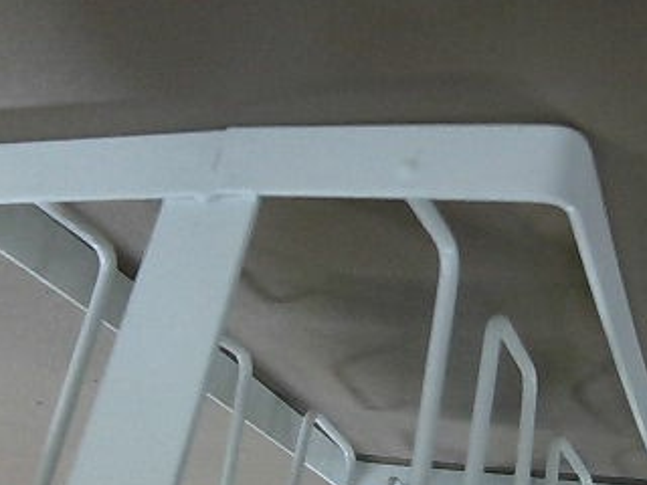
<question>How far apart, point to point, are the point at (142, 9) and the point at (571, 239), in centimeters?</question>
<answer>roughly 9.0cm</answer>
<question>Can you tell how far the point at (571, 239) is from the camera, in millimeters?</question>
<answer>Roughly 182mm from the viewpoint.</answer>
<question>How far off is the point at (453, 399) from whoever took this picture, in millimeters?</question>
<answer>284mm, roughly.</answer>
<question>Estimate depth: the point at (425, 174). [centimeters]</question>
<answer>It's 15.2cm away.</answer>
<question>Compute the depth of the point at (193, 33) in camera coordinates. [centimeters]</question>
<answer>The camera is 15.1cm from the point at (193, 33).</answer>
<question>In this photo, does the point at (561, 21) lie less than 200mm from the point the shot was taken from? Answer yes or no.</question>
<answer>Yes.</answer>
